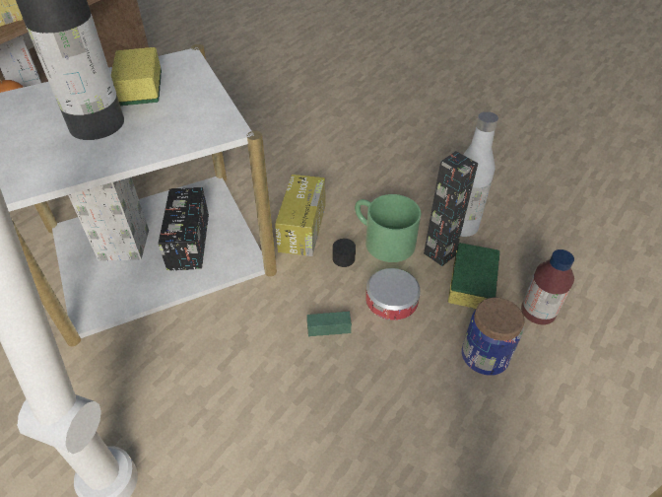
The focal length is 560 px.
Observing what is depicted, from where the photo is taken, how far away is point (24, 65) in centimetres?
130.2

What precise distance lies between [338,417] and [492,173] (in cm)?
45.9

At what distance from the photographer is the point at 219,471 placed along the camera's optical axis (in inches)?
28.33

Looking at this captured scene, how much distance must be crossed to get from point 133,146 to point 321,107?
643 mm

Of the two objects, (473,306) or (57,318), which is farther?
(473,306)

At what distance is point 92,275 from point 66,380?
1.404ft

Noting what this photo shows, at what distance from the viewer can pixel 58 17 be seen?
0.621 metres

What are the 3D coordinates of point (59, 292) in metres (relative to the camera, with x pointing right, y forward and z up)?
(-0.458, 0.921, -0.074)

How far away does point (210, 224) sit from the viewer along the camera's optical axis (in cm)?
101.7

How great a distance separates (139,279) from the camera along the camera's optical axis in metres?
0.926

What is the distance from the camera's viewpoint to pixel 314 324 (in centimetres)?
84.7

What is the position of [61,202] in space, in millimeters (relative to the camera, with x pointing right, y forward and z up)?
(-530, 1073, 90)

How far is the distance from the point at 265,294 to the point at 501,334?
379 mm

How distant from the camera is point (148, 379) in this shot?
81.1 centimetres

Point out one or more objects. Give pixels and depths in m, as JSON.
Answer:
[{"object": "sponge", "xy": [474, 275], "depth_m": 0.899}, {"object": "box", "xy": [300, 215], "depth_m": 0.945}, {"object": "cap", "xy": [344, 252], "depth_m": 0.942}]

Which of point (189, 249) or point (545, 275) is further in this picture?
point (189, 249)

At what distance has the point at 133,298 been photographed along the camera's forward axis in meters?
0.899
